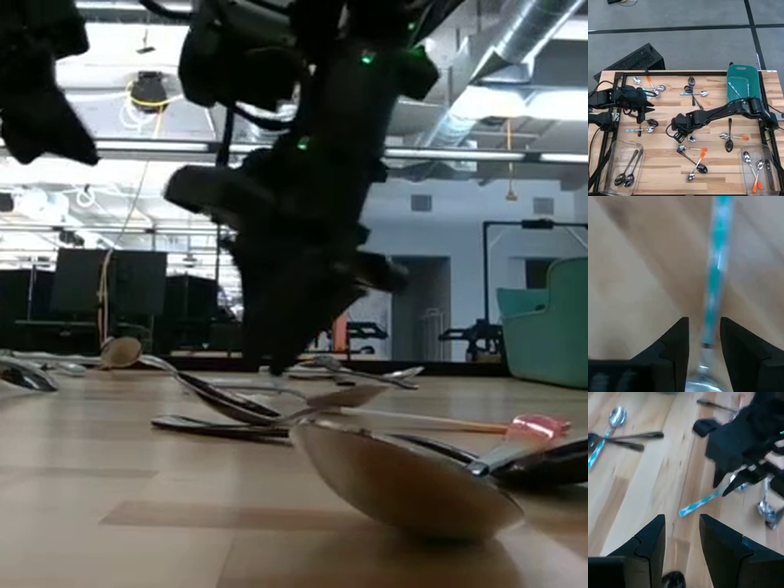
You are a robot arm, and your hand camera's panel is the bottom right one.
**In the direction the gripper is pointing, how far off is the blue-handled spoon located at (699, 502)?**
20.7 cm.

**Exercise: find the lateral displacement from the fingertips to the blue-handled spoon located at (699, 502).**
Right: 5.1 cm.

